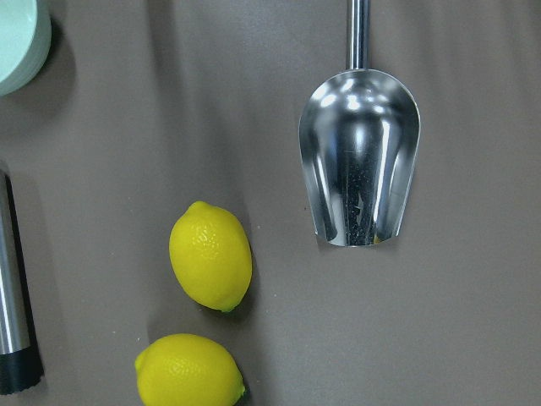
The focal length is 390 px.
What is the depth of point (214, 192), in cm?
36.1
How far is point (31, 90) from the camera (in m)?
0.378
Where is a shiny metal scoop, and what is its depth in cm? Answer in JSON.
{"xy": [360, 161], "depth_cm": 32.3}
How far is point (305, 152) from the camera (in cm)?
32.8
